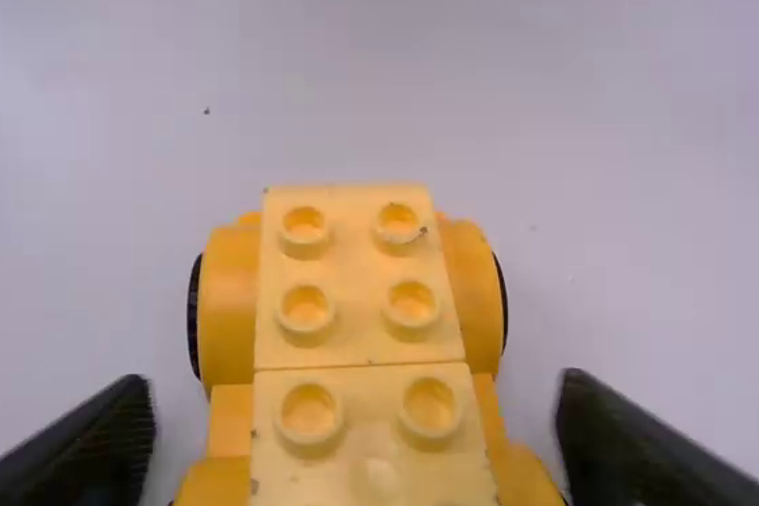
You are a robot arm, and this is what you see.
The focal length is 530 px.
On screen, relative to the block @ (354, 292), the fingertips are lower.
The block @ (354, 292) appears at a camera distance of 8.2 centimetres.
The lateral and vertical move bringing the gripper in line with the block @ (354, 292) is 0.0 centimetres right and 2.5 centimetres up.
